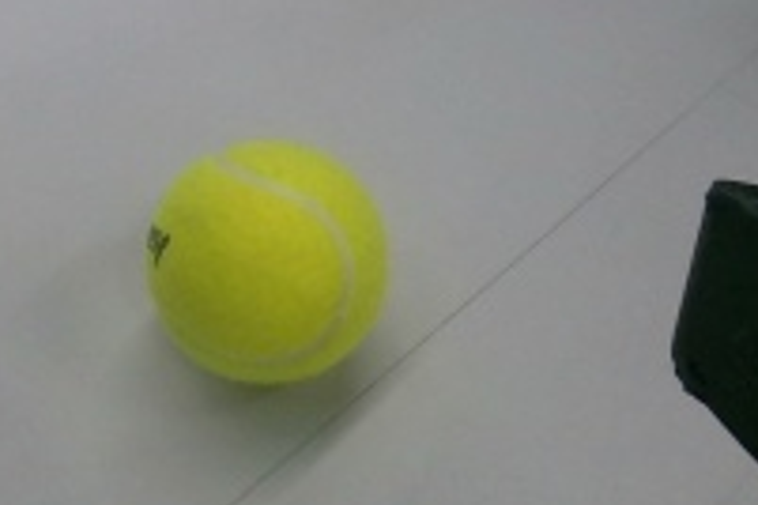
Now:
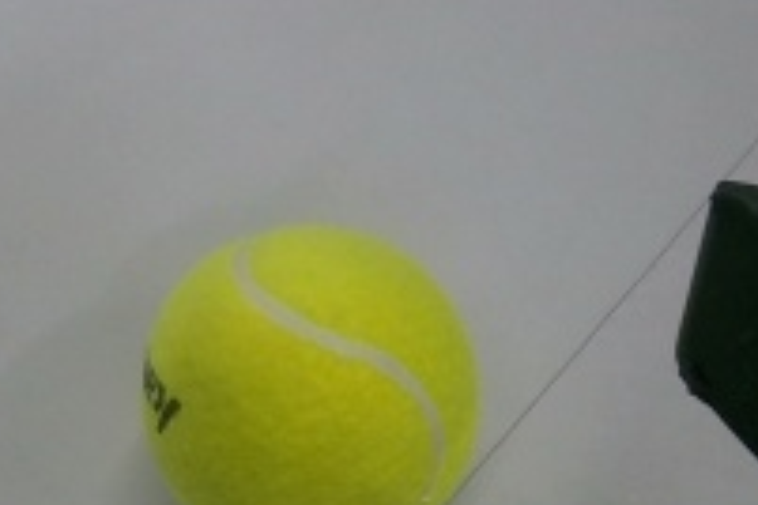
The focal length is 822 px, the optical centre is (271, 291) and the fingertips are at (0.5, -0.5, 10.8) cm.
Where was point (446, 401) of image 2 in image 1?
[353, 238]
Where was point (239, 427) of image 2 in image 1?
[208, 242]
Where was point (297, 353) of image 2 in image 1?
[248, 193]
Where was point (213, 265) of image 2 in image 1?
[198, 162]
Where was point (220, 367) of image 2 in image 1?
[196, 206]
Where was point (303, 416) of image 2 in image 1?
[251, 231]
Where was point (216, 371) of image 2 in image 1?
[193, 209]
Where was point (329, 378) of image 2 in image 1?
[269, 207]
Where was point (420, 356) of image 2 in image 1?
[334, 204]
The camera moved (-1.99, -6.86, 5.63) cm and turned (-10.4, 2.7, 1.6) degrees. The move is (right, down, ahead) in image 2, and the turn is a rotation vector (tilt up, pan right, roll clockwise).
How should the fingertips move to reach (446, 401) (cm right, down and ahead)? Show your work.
Same point in image 1: (353, 238)
Lens distortion: small
With the camera's turn undone = (353, 238) rotated by (10.4, -2.7, -1.6) degrees = (312, 83)
Shift in y = 83 - 401 = -318 px
Pixels from centre = 83 - 291 = -208 px
Depth = (focal length * move down - pixels from centre * move ahead) / shift = (822 * (-6.86) - (-208) * 5.63) / (-318) = (-5638.92 - (-1171.04)) / (-318) = -4467.88 / (-318) = 14.0 cm
Right of the camera = (x - centre x) * depth / focal length = (446 - 271) * 14.0 / 822 = 3.0 cm
Down from the camera = (y - centre y) * depth / focal length = (401 - 291) * 14.0 / 822 = 1.9 cm
Offset = (right, down, depth) - fingertips = (3.0, 1.9, 14.0) - (0.5, -0.5, 10.8) = (2.5, 2.4, 3.2) cm
If I closed now, would that point be between the fingertips? no
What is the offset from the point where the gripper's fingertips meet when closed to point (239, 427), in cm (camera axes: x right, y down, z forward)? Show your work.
Same point in image 1: (208, 242)
Lens distortion: small
With the camera's turn undone = (208, 242) rotated by (10.4, -2.7, -1.6) degrees = (163, 91)
Shift in y = 91 - 427 = -336 px
Pixels from centre = 91 - 291 = -200 px
Depth = (focal length * move down - pixels from centre * move ahead) / shift = (822 * (-6.86) - (-200) * 5.63) / (-336) = (-5638.92 - (-1126)) / (-336) = -4512.92 / (-336) = 13.4 cm
Right of the camera = (x - centre x) * depth / focal length = (239 - 271) * 13.4 / 822 = -0.5 cm
Down from the camera = (y - centre y) * depth / focal length = (427 - 291) * 13.4 / 822 = 2.2 cm
Offset = (right, down, depth) - fingertips = (-0.5, 2.2, 13.4) - (0.5, -0.5, 10.8) = (-1.0, 2.7, 2.6) cm
If I closed now, would that point be between the fingertips? no
